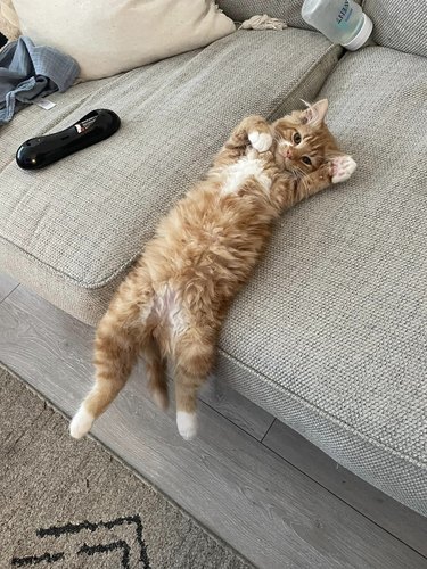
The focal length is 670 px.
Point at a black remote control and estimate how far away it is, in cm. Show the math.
Location: (67, 140)
Edges: (17, 163), (117, 117)
Span in the image = √((117 - 17)² + (163 - 117)²) = 110 px
Real span ≈ 15.5 cm
Distance from the camera = focal length × real span / span in the image = 670 × 15.5 / 110 = 94.4 cm
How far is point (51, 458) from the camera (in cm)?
101.1
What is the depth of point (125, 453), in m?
1.008
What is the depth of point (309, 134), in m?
0.938
